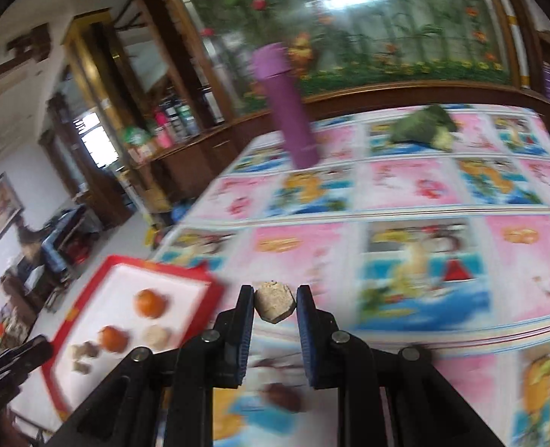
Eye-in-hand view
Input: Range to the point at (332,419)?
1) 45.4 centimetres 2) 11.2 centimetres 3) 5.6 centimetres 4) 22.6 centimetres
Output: 2
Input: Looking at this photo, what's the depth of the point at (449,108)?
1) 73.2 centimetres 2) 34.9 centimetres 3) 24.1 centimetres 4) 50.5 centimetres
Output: 2
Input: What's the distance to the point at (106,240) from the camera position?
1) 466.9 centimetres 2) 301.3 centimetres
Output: 2
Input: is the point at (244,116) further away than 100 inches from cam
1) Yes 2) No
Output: 2
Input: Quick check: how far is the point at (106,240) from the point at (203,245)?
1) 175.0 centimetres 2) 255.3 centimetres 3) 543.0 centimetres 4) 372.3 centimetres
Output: 4
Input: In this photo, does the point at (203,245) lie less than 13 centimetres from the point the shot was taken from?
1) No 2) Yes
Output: 1
